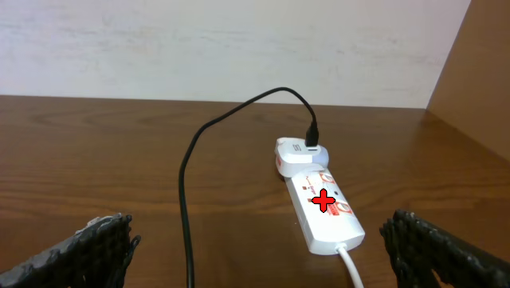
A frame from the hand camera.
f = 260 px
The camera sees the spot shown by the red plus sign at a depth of 31 cm.
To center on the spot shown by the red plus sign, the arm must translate right.
